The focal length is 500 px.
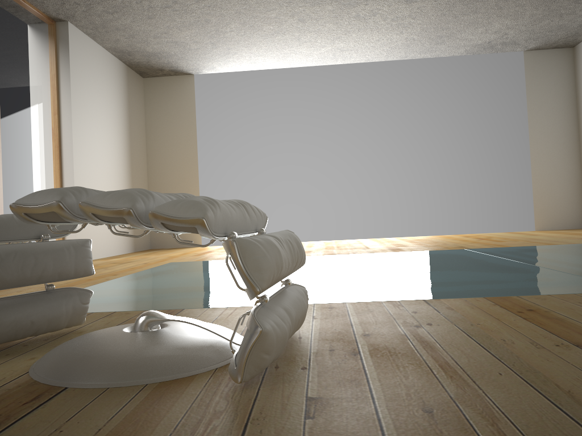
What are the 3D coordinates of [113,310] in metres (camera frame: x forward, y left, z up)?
(2.02, 0.71, -0.43)

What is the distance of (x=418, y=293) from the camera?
206 cm

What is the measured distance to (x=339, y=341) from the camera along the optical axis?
1344mm

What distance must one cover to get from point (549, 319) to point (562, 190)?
6.04 m

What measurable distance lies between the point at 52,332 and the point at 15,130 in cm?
335

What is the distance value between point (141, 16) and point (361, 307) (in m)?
4.34

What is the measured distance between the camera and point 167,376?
1091 millimetres

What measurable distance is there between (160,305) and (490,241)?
3.93 m

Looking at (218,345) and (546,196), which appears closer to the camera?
(218,345)

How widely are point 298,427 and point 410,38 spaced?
236 inches

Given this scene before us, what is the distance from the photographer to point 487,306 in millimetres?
1716

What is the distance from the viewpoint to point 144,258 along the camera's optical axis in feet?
17.2

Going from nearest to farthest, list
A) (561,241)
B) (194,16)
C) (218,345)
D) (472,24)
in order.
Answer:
(218,345) → (561,241) → (194,16) → (472,24)

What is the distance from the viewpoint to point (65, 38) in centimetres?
511

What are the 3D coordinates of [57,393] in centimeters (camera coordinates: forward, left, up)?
(103, 48, -39)

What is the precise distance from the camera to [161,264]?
423cm

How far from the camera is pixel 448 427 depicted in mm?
776

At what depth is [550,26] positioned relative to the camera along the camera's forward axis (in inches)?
235

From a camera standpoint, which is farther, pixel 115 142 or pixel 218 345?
pixel 115 142

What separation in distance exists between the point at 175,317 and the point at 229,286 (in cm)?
128

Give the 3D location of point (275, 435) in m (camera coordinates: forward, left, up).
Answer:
(0.78, 0.02, -0.36)

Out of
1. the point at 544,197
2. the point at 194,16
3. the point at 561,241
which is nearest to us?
the point at 561,241

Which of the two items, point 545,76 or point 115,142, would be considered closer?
point 115,142
